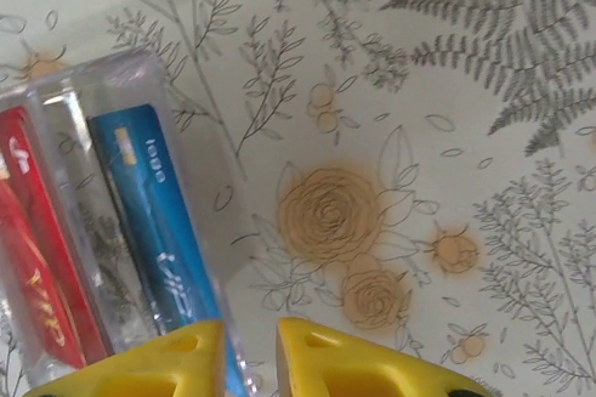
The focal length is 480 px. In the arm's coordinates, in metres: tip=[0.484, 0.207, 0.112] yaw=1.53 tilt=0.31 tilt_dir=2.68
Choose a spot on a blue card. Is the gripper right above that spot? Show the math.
Blue card: pixel (158, 221)
Spot straight below the gripper: (217, 214)
Error right in the picture ≈ -0.020 m
Error up in the picture ≈ 0.013 m
Picture right, in the arm's axes = (cos(yaw), sin(yaw)) = (cos(1.53), sin(1.53)) = (0.041, 0.999)
Picture up, in the arm's axes = (-sin(yaw), cos(yaw)) = (-0.999, 0.041)
Move = error right × picture right + error up × picture up = -0.020 × (0.041, 0.999) + 0.013 × (-0.999, 0.041) = (-0.014, -0.019) m
Target = tip + move = (0.484, 0.207) + (-0.014, -0.019) = (0.470, 0.188) m
Length of the move = √((-0.014)² + (-0.019)²) = 0.024 m
Lined up (within 0.02 m)? 0.024 ≥ 0.02, so no
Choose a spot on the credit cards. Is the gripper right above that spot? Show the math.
Credit cards: pixel (24, 234)
Spot straight below the gripper: (217, 214)
Error right in the picture ≈ -0.063 m
Error up in the picture ≈ 0.004 m
Picture right, in the arm's axes = (cos(yaw), sin(yaw)) = (cos(1.53), sin(1.53)) = (0.041, 0.999)
Picture up, in the arm's axes = (-sin(yaw), cos(yaw)) = (-0.999, 0.041)
Move = error right × picture right + error up × picture up = -0.063 × (0.041, 0.999) + 0.004 × (-0.999, 0.041) = (-0.007, -0.063) m
Target = tip + move = (0.484, 0.207) + (-0.007, -0.063) = (0.477, 0.144) m
Length of the move = √((-0.007)² + (-0.063)²) = 0.063 m
Lined up (within 0.02 m)? 0.063 ≥ 0.02, so no
